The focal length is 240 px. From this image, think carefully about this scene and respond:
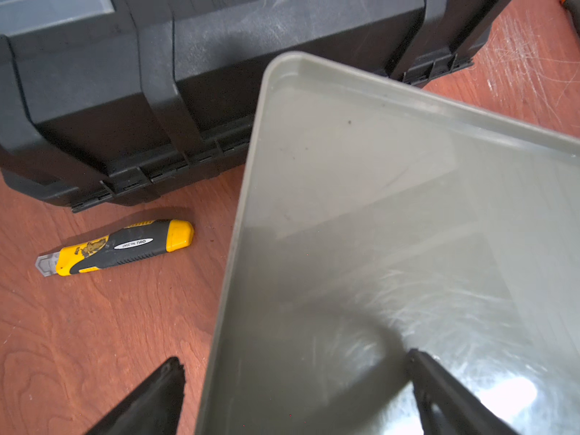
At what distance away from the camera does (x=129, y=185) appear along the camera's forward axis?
0.19 m

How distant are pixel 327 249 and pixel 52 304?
1.068 feet

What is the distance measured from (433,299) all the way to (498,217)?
0.06 meters

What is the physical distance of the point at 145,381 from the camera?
0.250ft

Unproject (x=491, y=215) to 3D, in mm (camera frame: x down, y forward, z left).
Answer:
(-1, 120, -103)

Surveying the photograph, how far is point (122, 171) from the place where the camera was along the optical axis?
17.5cm

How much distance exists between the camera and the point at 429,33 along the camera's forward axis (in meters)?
0.17

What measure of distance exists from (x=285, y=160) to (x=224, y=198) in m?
0.20

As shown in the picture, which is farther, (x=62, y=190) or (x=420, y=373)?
(x=62, y=190)

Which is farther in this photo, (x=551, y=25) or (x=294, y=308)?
(x=551, y=25)

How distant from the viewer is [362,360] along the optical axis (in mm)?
98

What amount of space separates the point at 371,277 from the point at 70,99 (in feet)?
0.54

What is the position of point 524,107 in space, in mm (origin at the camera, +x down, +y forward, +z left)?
(-157, 363, -360)

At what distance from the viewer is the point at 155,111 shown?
0.14 meters

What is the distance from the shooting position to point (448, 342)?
0.10 m

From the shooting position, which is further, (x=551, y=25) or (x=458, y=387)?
(x=551, y=25)

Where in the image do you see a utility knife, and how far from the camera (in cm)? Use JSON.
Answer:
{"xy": [114, 248], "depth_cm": 26.3}

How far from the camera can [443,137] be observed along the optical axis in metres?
0.13
